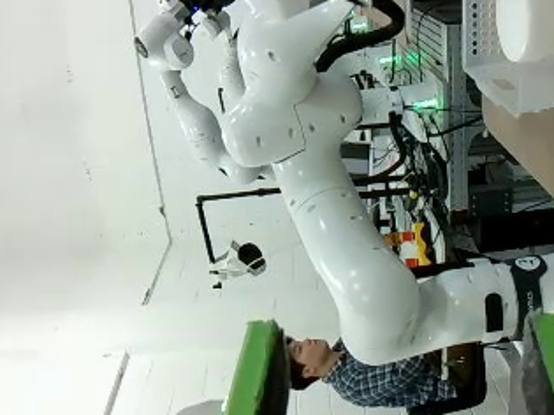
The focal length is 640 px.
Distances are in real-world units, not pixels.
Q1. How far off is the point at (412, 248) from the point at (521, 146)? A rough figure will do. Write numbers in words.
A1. One hundred thirty-five centimetres

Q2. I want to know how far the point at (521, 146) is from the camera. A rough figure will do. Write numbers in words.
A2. Seventy-nine centimetres

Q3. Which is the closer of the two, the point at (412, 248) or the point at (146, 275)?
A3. The point at (412, 248)

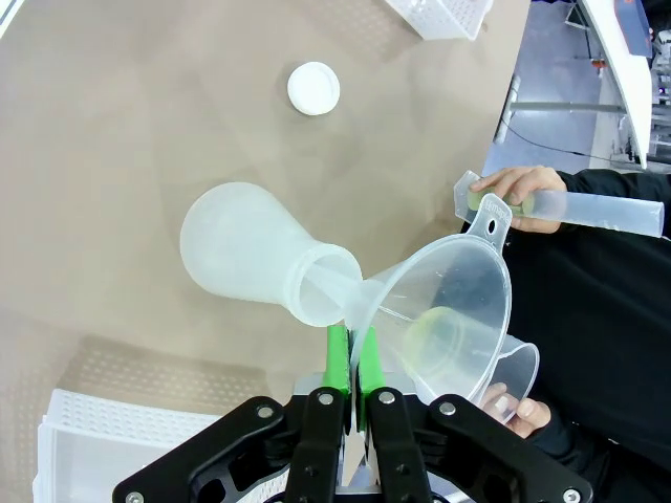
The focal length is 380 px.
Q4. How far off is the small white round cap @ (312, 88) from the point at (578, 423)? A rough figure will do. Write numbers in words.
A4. Fifty-seven centimetres

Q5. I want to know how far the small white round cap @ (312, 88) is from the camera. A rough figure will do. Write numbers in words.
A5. Thirty-five centimetres

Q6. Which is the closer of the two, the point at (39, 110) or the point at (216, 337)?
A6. The point at (39, 110)

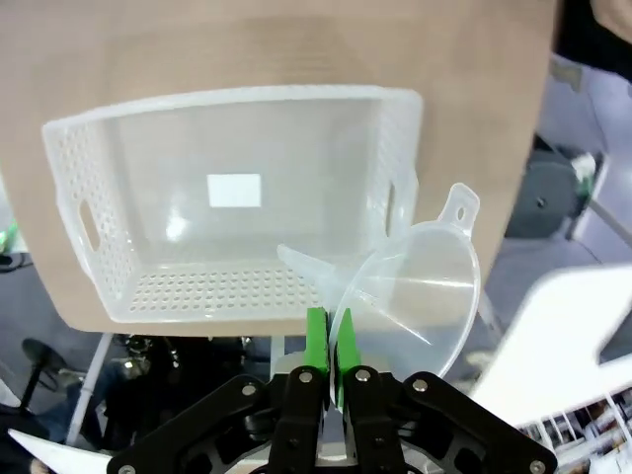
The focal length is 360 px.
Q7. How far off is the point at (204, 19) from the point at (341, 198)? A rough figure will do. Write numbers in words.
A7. Twenty-one centimetres

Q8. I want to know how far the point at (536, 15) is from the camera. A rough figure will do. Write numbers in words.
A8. Twenty-five centimetres

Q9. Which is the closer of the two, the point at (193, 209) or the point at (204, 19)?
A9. The point at (204, 19)

